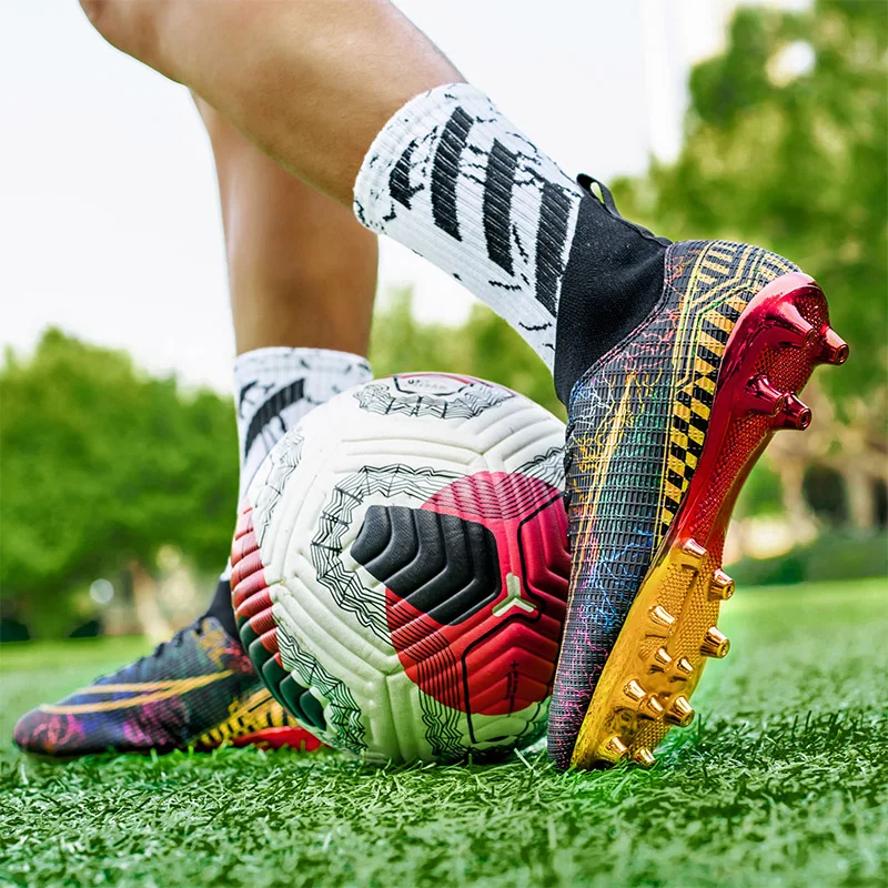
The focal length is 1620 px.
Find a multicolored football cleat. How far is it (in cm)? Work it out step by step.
Location: (674, 485)
Opposite edges: (585, 765), (745, 245)
Apparent size = √((745 - 585)² + (765 - 245)²) = 544 px
Real size ≈ 27.4 cm
Depth = focal length × real size / apparent size = 1620 × 27.4 / 544 = 81.6 cm
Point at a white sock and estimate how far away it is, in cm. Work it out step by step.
Location: (474, 203)
Opposite edges: (399, 112), (554, 359)
Apparent size = √((554 - 399)² + (359 - 112)²) = 292 px
Real size ≈ 15.5 cm
Depth = focal length × real size / apparent size = 1620 × 15.5 / 292 = 86.0 cm
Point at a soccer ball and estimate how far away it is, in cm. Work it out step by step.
Location: (411, 569)
Opposite edges: (394, 759), (424, 373)
Apparent size = √((424 - 394)² + (759 - 373)²) = 387 px
Real size ≈ 21.6 cm
Depth = focal length × real size / apparent size = 1620 × 21.6 / 387 = 90.4 cm
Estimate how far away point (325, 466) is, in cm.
92.5
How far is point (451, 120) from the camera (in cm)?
85.9
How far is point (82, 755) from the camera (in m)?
1.133
